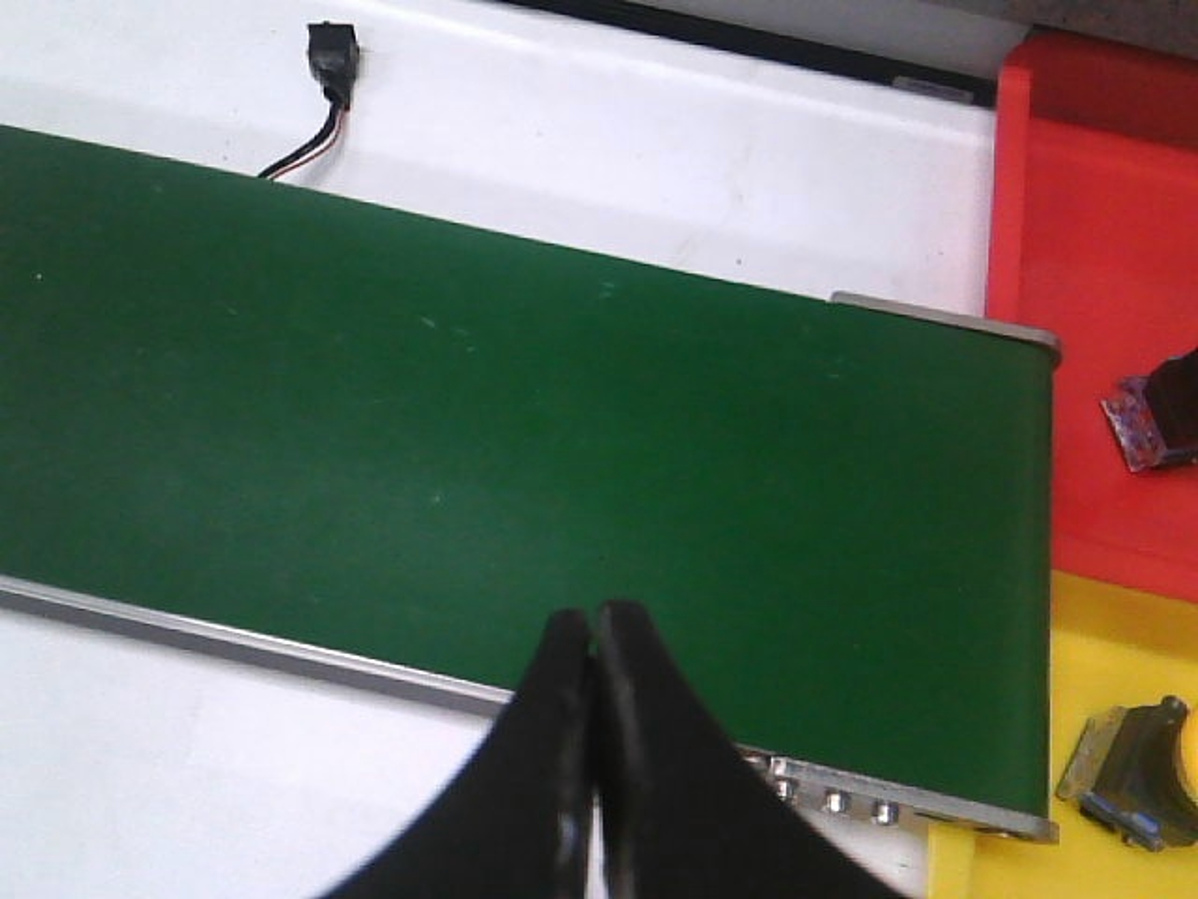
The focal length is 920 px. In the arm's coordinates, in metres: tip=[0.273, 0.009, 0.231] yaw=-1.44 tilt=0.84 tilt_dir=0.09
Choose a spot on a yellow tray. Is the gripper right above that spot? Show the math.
Yellow tray: at (1125, 645)
Where the gripper would land: (593, 806)
Error right in the picture ≈ 0.194 m
Error up in the picture ≈ 0.059 m
Picture right, in the arm's axes = (cos(yaw), sin(yaw)) = (cos(-1.44), sin(-1.44)) = (0.130, -0.991)
Picture up, in the arm's axes = (-sin(yaw), cos(yaw)) = (0.991, 0.130)
Move = error right * picture right + error up * picture up = 0.194 * (0.130, -0.991) + 0.059 * (0.991, 0.130) = (0.084, -0.185) m
New position = tip + move = (0.273, 0.009) + (0.084, -0.185) = (0.357, -0.176) m
Length of the move = sqrt(0.084^2 + (-0.185)^2) = 0.203 m
Lined up (within 0.02 m)? 0.203 >= 0.02, so no
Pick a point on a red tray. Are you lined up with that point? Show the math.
Red tray: at (1095, 182)
Where the gripper would land: (593, 806)
Error right in the picture ≈ 0.234 m
Error up in the picture ≈ 0.268 m
Picture right, in the arm's axes = (cos(yaw), sin(yaw)) = (cos(-1.44), sin(-1.44)) = (0.130, -0.991)
Picture up, in the arm's axes = (-sin(yaw), cos(yaw)) = (0.991, 0.130)
Move = error right * picture right + error up * picture up = 0.234 * (0.130, -0.991) + 0.268 * (0.991, 0.130) = (0.296, -0.197) m
New position = tip + move = (0.273, 0.009) + (0.296, -0.197) = (0.569, -0.188) m
Length of the move = sqrt(0.296^2 + (-0.197)^2) = 0.356 m
Lined up (within 0.02 m)? 0.356 >= 0.02, so no
